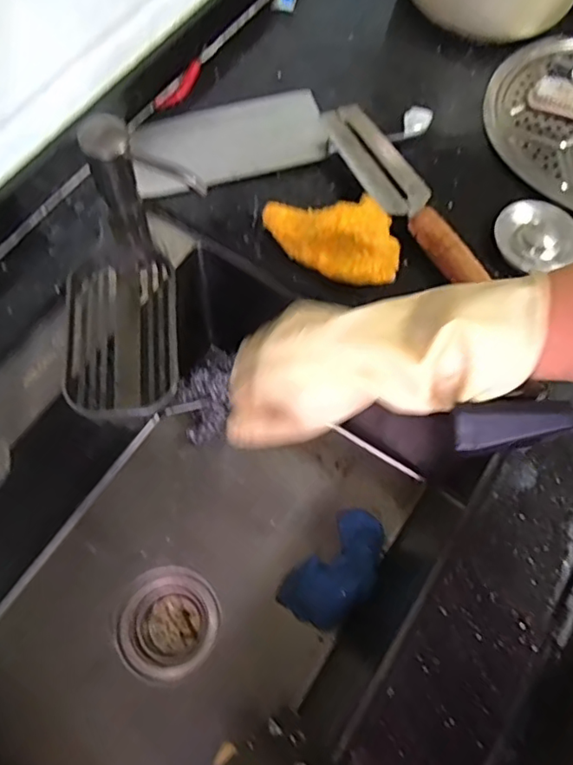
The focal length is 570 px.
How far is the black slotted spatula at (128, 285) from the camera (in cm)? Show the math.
Edges: (122, 119), (109, 421)
Actual size ≈ 25.0 cm
Apparent size = sqrt((122 - 109)^2 + (421 - 119)^2) = 302 px
Depth = focal length * actual size / apparent size = 570 * 25.0 / 302 = 47.2 cm
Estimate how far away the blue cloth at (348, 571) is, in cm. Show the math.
Edges: (380, 522), (295, 617)
Actual size ≈ 14.0 cm
Apparent size = sqrt((380 - 295)^2 + (617 - 522)^2) = 127 px
Depth = focal length * actual size / apparent size = 570 * 14.0 / 127 = 62.8 cm
